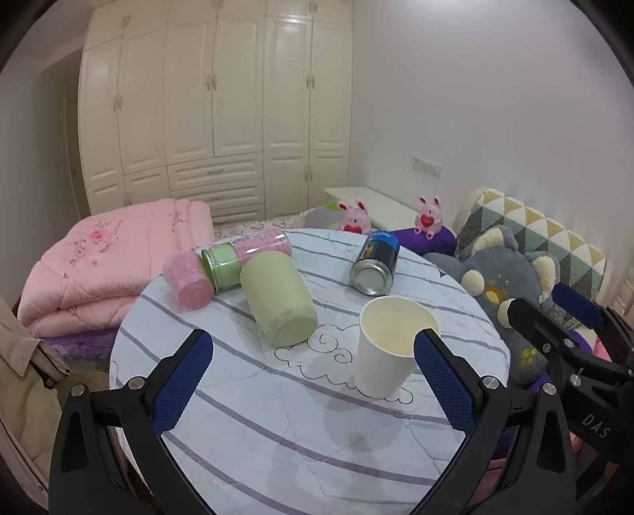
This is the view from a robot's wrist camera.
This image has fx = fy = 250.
**To drag the small pink cup at (183, 274) toward the middle of the image, which side of it do you hold, left or right? Answer in JSON.**
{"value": "right"}

**With fake shallow focus locked on the nearest part of the scene, which of the grey plush at (505, 269) or the white paper cup at (390, 322) would look softer? Answer in JSON.**
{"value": "the grey plush"}

**Which side edge of the image is the small pink cup at (183, 274) not nearer to than the blue can at (373, 269), right or left? Answer in JSON.**
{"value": "right"}

**Which would a tape measure from the camera show a smaller reading for, the white paper cup at (390, 322) or the grey plush at (505, 269)? Answer in JSON.**
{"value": "the white paper cup"}

**Measuring each object's horizontal distance from the right edge of the image, which is closer, the grey plush at (505, 269) or the blue can at (373, 269)? Answer in JSON.**
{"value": "the grey plush"}

**In a mirrored copy of this image, which would be further right, the grey plush at (505, 269) or the white paper cup at (390, 322)? Answer in JSON.**
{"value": "the white paper cup"}

